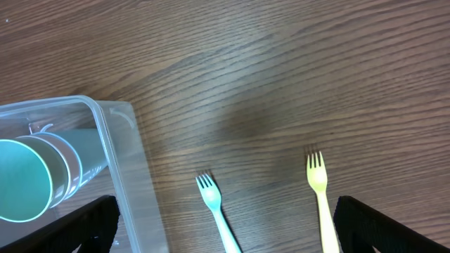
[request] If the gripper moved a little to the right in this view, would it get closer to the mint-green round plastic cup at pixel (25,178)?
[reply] no
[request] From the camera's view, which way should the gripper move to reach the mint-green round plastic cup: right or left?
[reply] left
